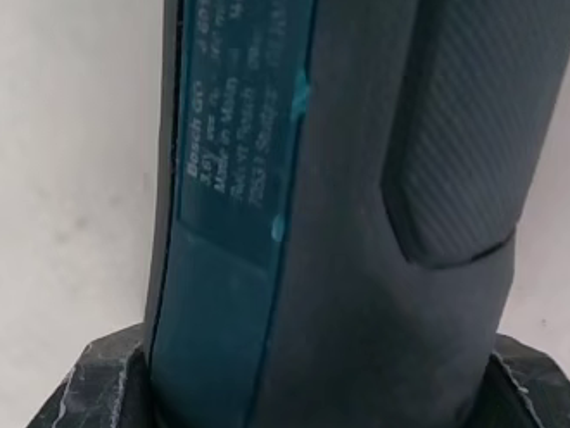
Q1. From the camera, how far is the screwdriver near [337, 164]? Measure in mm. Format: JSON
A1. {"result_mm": 59}

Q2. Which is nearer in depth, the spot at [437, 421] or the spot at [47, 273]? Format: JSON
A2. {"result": "spot at [437, 421]"}

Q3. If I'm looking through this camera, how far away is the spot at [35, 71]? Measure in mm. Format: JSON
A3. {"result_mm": 82}

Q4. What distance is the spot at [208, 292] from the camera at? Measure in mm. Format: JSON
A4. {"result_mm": 68}

